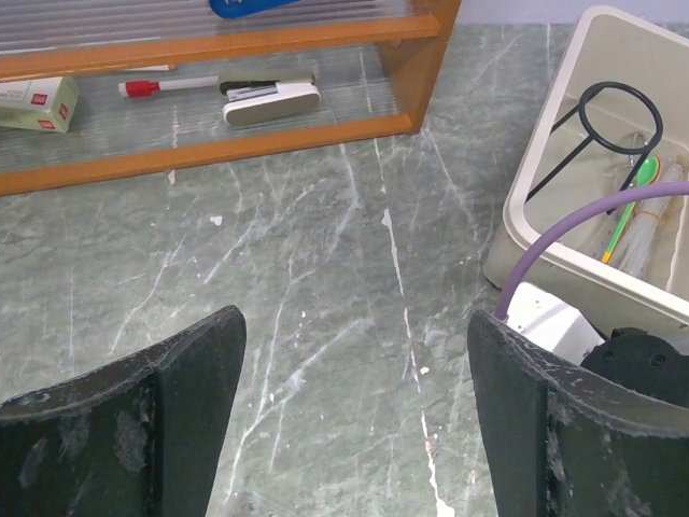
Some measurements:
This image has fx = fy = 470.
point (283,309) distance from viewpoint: 45.9 cm
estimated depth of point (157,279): 46.5 cm
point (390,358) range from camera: 44.6 cm
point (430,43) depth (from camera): 42.7 cm
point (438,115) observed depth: 56.0 cm
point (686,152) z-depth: 50.4 cm
